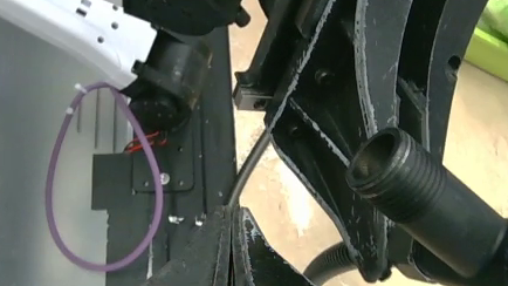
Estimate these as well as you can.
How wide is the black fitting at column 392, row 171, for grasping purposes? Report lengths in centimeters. Approximately 1.9 centimeters
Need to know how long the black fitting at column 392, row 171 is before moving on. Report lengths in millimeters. Approximately 43 millimeters
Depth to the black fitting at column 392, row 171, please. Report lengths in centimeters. Approximately 11.5 centimeters
